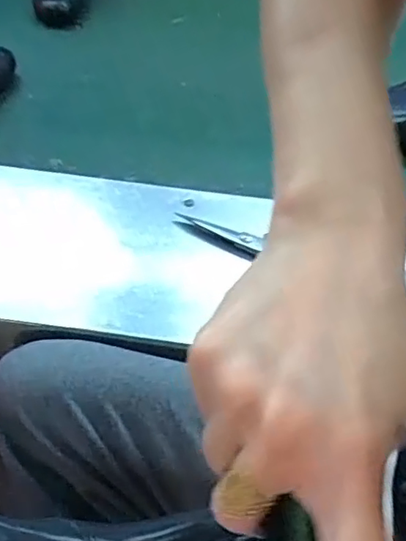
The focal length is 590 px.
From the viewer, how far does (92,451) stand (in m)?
0.464

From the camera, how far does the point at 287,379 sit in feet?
0.585

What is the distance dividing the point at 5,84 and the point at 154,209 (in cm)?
36.5

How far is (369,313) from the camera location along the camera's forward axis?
193mm

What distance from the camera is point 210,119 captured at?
0.886m

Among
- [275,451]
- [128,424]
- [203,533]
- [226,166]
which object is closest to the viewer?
[275,451]

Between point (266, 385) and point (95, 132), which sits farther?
point (95, 132)

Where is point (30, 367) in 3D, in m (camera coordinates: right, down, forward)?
(-0.145, 0.082, 0.480)

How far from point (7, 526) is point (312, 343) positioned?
17.9 cm

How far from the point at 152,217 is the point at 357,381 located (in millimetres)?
489

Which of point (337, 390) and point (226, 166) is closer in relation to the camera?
point (337, 390)

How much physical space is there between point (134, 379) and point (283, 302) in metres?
0.299

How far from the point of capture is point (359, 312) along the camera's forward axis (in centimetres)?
19.2

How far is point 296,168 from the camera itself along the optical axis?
0.226 metres

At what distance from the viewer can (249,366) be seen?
18.3 centimetres

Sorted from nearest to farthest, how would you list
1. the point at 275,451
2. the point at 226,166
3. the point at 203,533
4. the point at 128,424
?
the point at 275,451
the point at 203,533
the point at 128,424
the point at 226,166

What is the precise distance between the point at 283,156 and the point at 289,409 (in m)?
0.102

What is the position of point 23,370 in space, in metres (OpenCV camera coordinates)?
(-0.151, 0.084, 0.480)

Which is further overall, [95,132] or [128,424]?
[95,132]

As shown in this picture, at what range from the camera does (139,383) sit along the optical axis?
46.8 cm

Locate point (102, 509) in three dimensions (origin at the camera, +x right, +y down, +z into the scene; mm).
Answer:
(-87, 209, 487)

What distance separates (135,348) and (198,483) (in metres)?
0.133

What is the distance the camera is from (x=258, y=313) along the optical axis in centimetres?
19.5
